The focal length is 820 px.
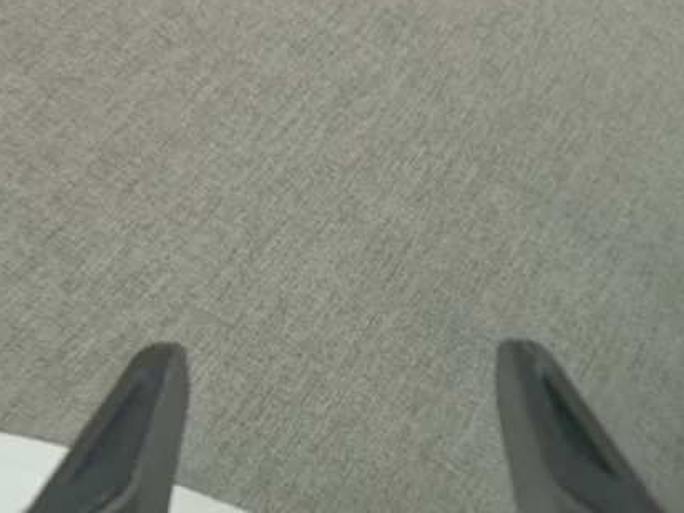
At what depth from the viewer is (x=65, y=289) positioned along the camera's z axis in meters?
0.180

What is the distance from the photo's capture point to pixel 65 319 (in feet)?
0.578

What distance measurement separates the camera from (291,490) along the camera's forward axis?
0.558 feet

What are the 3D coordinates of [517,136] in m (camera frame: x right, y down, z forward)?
(0.049, -0.034, 0.236)

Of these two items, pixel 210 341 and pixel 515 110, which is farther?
pixel 515 110

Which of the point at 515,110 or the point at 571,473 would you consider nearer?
the point at 571,473

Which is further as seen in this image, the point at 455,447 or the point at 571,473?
the point at 455,447

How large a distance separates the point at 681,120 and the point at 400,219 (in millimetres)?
105

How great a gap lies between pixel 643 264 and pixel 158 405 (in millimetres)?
171

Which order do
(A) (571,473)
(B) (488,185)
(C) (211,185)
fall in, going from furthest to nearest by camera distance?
(B) (488,185) > (C) (211,185) > (A) (571,473)

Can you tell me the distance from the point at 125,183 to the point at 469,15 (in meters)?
0.123

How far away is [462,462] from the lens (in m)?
0.185

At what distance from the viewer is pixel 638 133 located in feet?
0.818

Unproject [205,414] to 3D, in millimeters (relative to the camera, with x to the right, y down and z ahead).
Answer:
(-30, 34, 173)

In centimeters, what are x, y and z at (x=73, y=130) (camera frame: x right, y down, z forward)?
(-6.7, -3.2, 20.3)

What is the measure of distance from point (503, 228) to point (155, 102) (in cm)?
9.8

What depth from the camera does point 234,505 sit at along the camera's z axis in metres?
0.165

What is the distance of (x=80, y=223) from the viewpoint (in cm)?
18.9

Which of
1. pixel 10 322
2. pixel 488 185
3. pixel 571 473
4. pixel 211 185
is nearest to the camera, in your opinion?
pixel 571 473

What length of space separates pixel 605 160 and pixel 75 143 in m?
0.148

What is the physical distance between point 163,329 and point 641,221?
0.138 meters

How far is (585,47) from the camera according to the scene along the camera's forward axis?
262 mm

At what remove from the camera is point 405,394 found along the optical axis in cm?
18.9
